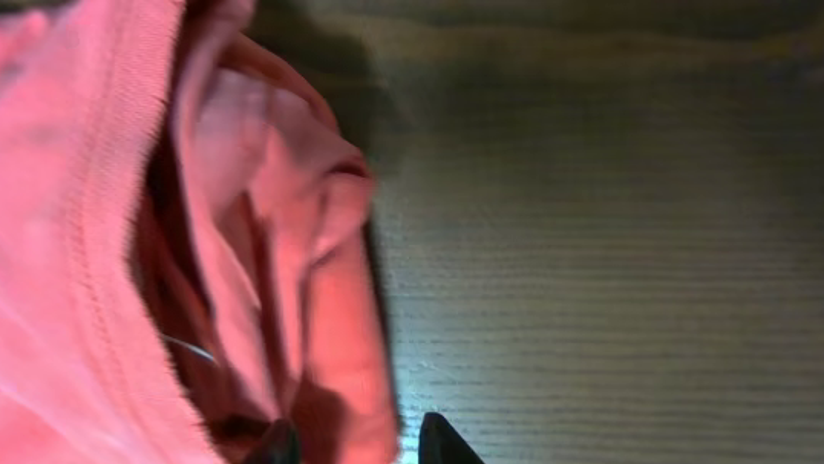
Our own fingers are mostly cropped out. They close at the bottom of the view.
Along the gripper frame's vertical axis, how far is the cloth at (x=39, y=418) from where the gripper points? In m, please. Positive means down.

0.064

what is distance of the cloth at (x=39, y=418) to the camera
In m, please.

0.198

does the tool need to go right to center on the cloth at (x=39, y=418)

No.

